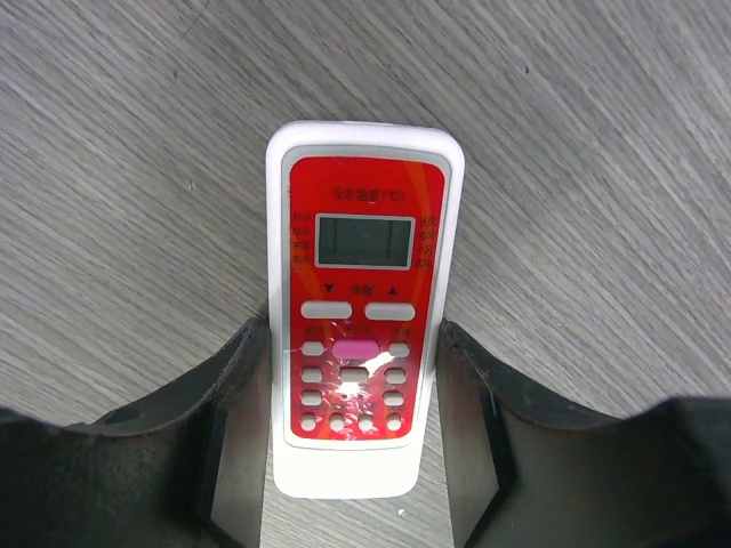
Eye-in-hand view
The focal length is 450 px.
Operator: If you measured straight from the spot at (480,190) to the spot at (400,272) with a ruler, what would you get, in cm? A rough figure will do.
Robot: 4 centimetres.
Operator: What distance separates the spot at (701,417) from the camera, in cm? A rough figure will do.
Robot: 4 centimetres.
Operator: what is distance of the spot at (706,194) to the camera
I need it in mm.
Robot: 150 millimetres.
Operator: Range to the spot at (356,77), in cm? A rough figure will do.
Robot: 13 centimetres.
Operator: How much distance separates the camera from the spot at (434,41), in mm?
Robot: 125 millimetres.
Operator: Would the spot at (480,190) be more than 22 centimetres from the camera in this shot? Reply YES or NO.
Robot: NO.
